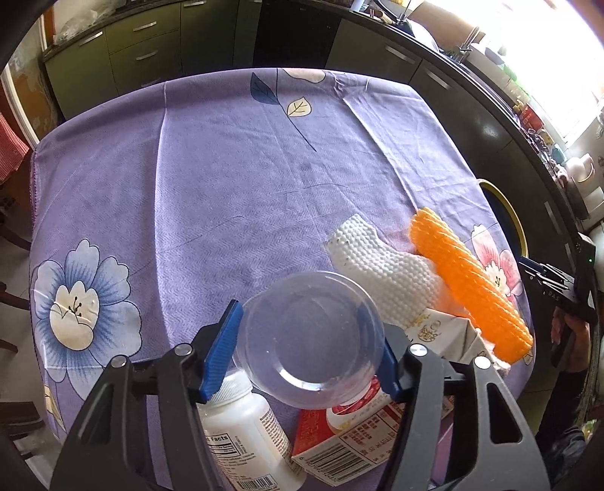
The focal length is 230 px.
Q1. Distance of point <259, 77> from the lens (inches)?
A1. approximately 9in

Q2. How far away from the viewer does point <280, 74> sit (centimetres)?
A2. approximately 25cm

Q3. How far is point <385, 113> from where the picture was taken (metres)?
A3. approximately 0.29m

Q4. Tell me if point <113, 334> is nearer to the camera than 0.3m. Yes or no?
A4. yes

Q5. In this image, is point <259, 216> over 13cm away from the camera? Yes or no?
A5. yes

